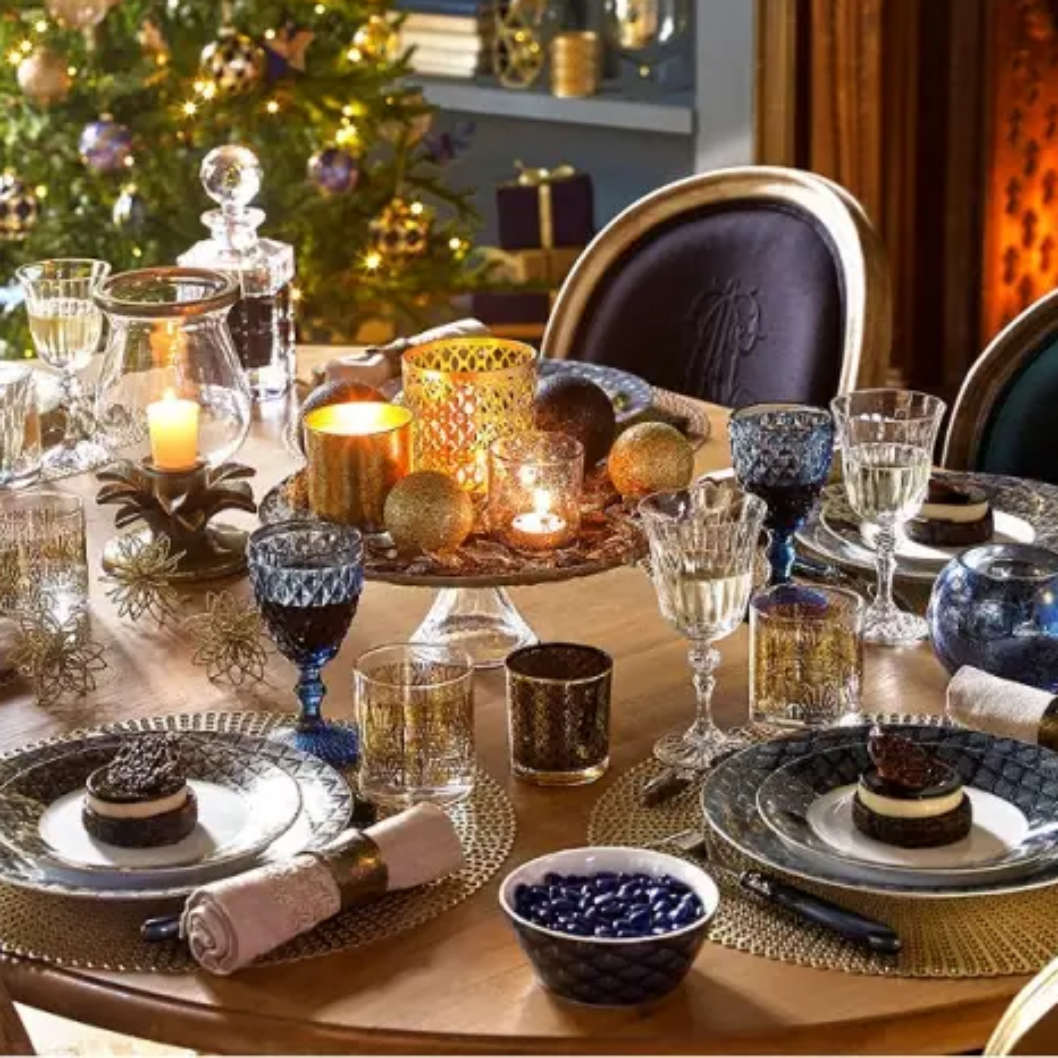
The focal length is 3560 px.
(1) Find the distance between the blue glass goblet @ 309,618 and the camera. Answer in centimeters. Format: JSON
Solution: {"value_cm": 232}
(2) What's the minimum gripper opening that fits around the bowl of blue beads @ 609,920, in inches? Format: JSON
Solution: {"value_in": 4}
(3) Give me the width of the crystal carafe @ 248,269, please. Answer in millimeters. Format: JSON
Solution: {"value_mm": 105}
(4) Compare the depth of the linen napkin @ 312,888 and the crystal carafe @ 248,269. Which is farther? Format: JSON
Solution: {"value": "crystal carafe"}
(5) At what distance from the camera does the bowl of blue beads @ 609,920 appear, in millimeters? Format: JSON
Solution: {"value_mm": 2022}
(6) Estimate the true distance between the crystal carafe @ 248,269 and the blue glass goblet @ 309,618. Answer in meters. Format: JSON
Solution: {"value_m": 0.95}
